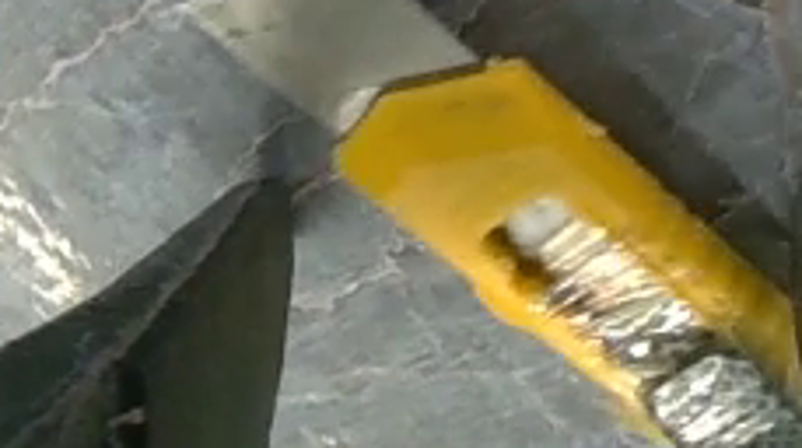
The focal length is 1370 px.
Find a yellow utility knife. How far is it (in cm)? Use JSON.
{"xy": [499, 169], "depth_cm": 13.5}
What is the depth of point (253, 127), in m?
0.146
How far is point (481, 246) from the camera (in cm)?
13.9
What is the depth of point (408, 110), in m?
0.134
